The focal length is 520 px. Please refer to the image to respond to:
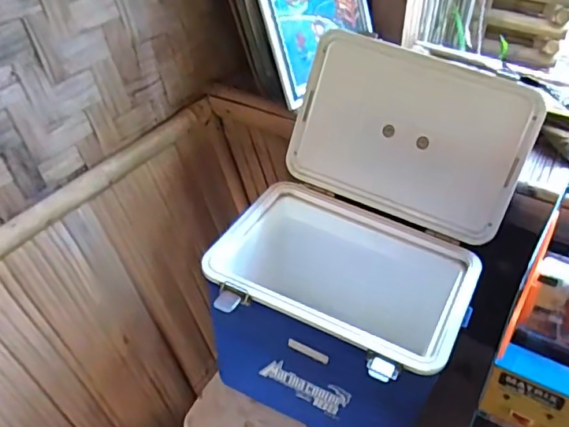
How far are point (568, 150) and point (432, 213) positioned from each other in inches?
10.93

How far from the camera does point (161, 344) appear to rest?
103.0cm

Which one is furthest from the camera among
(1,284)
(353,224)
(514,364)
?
(353,224)

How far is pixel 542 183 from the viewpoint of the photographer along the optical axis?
31.90 inches

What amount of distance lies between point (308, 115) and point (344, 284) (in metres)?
0.291

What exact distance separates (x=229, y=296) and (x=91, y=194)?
30.5 centimetres

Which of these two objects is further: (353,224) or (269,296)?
(353,224)

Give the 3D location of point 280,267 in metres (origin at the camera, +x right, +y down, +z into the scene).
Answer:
(-0.005, 0.097, 0.933)

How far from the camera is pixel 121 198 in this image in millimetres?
923

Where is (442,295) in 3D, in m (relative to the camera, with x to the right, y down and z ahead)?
(0.254, 0.132, 0.812)

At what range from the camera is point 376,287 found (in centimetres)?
87.3

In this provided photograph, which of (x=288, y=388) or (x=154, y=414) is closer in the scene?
(x=288, y=388)

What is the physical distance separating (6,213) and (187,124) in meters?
0.346

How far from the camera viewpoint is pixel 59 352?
868 millimetres

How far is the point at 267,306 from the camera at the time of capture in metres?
0.718

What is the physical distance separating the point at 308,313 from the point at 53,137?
46.0 centimetres

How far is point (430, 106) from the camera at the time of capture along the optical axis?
2.639 ft

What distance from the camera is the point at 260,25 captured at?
93.9 centimetres

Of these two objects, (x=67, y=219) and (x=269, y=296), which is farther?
(x=67, y=219)

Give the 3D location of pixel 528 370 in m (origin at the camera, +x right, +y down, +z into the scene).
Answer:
(0.319, 0.205, 0.642)

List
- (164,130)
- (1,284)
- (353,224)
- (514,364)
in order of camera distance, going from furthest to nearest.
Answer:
(164,130) > (353,224) > (1,284) > (514,364)

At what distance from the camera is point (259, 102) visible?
1015mm

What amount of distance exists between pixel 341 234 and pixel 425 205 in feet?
0.490
